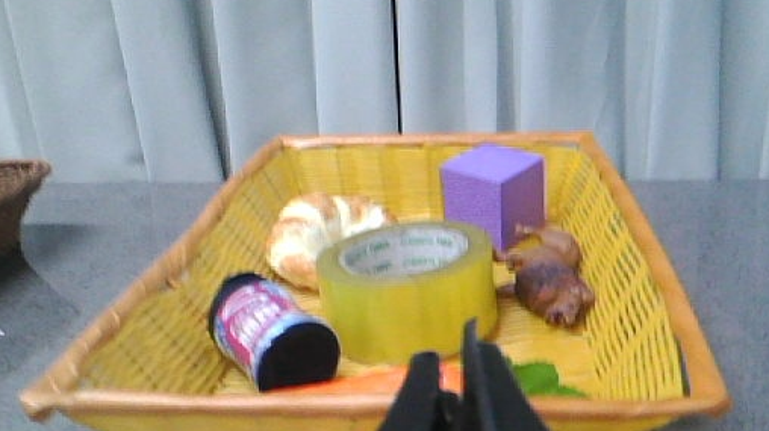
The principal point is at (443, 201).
### Report the vector from the camera to the tape as three numbers in centimetres, with axes x right, y forward, z up.
[-2.2, 41.4, -4.7]

